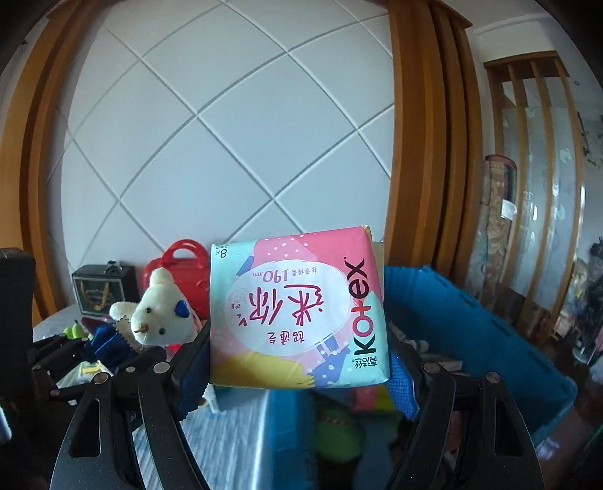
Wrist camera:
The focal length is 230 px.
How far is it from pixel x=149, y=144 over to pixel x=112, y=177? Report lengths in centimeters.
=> Around 20 cm.
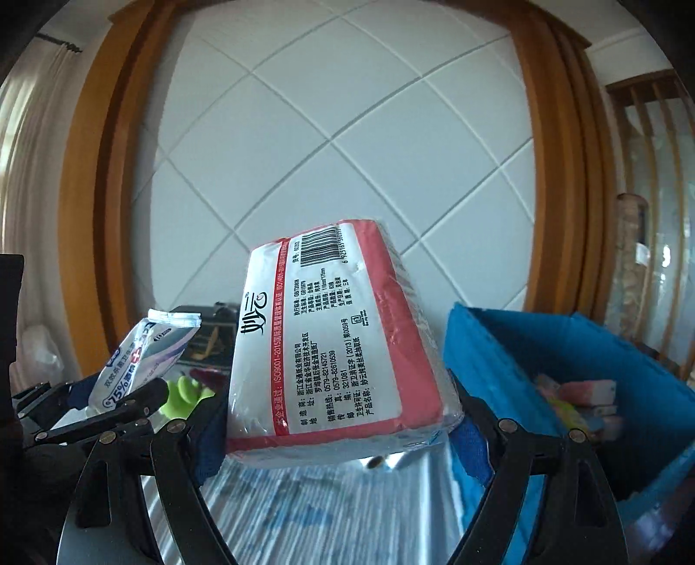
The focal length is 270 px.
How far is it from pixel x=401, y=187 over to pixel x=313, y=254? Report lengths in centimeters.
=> Around 73 cm.
